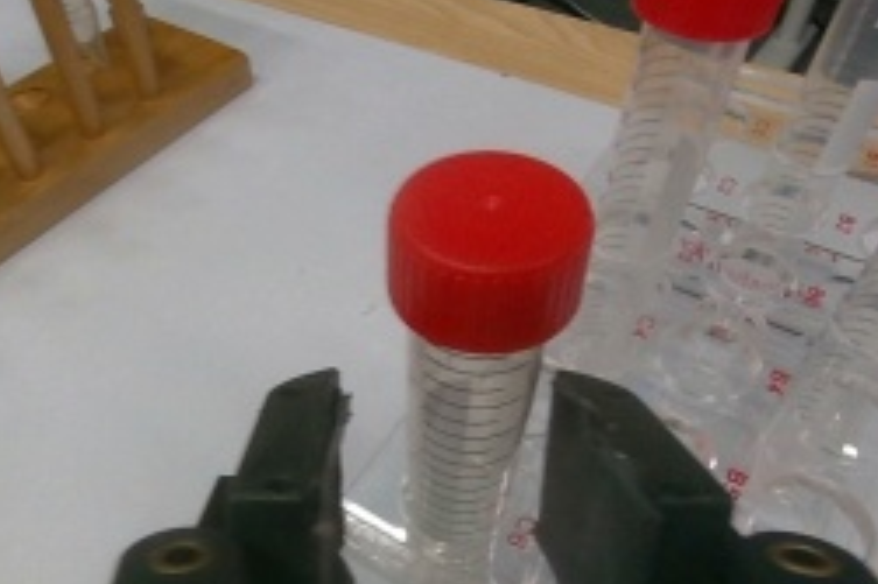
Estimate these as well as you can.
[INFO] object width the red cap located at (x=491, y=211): 19 millimeters.
